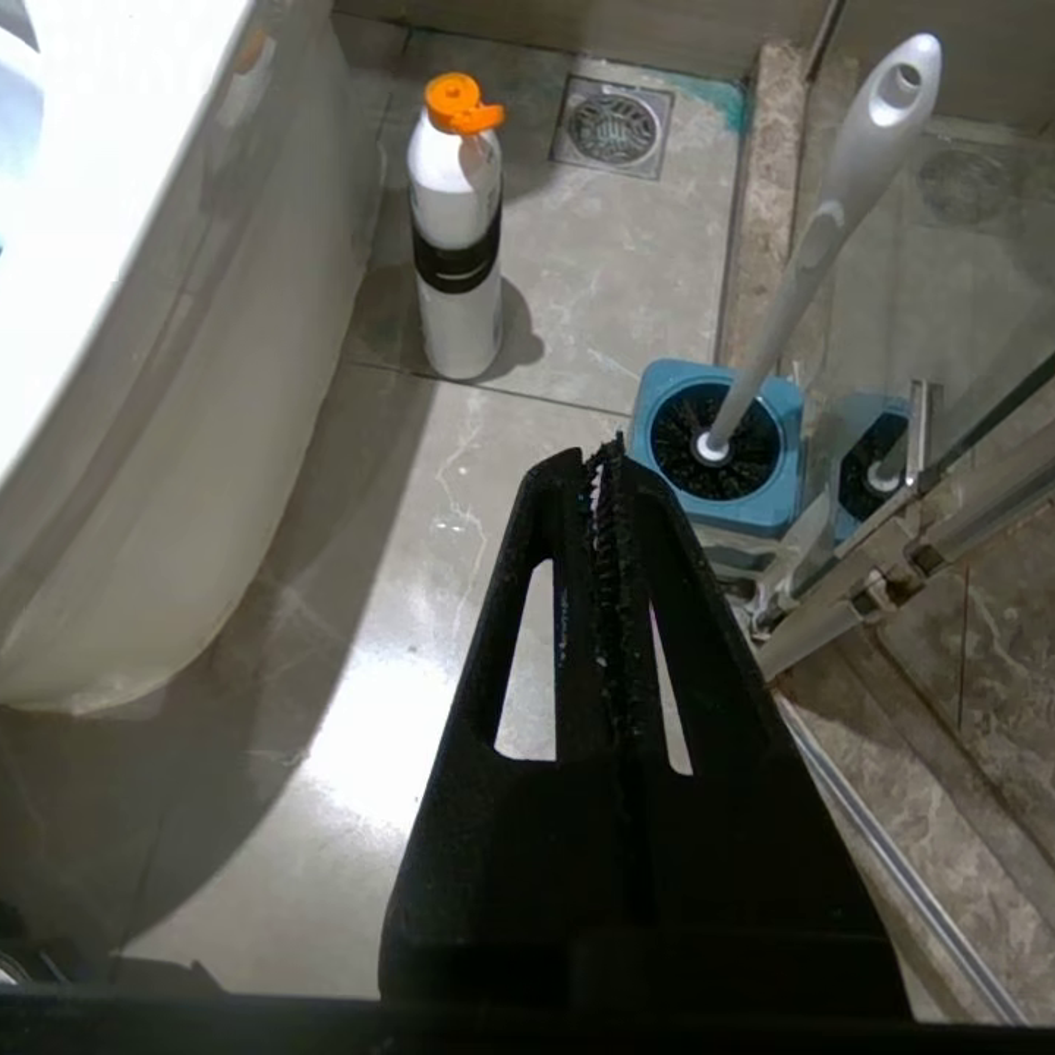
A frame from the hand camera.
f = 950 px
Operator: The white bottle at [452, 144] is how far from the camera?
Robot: Roughly 533 mm.
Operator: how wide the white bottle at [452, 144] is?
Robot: I'd put it at 55 mm.
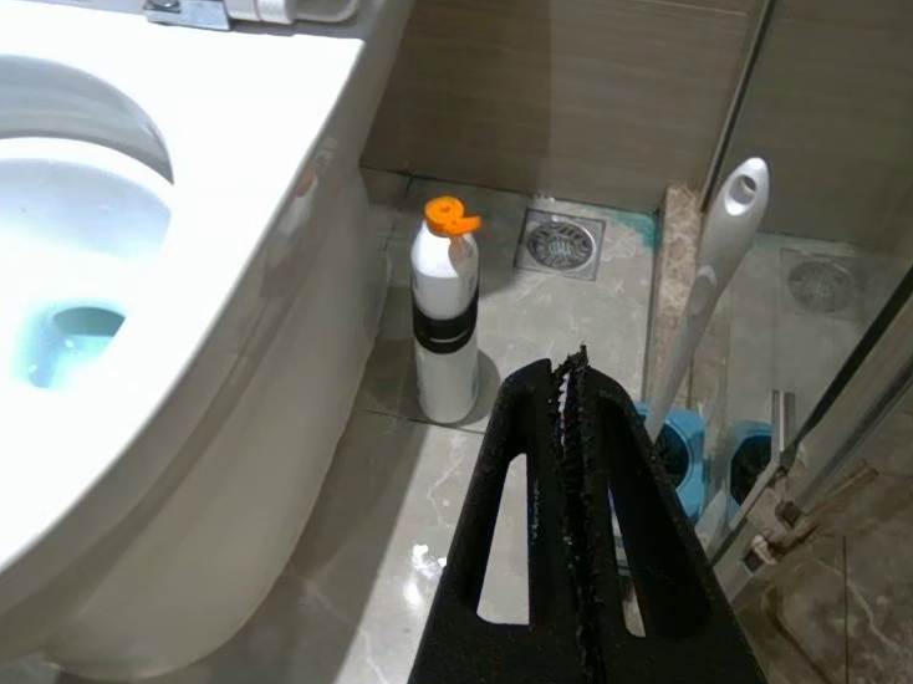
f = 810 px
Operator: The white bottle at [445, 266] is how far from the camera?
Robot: Roughly 652 mm.
